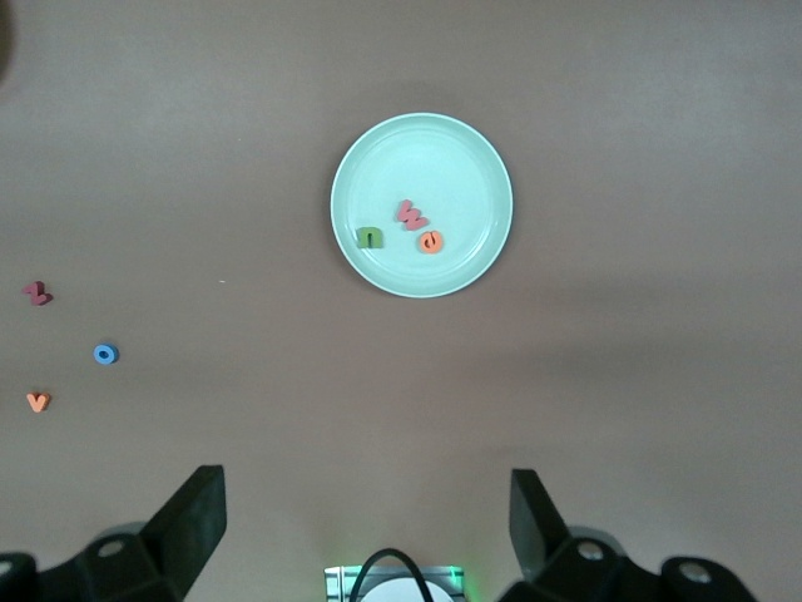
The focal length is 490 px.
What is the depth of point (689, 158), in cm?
53.9
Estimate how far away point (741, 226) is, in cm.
55.9
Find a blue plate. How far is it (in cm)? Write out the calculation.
Pixel: (427, 163)
Edge pixels: (421, 113), (421, 296)
Size in the image = 296 - 113 = 183 px
Real size ~ 19.8 cm
Distance = focal length * real size / size in the image = 490 * 19.8 / 183 = 53.0 cm
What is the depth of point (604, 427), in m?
0.627
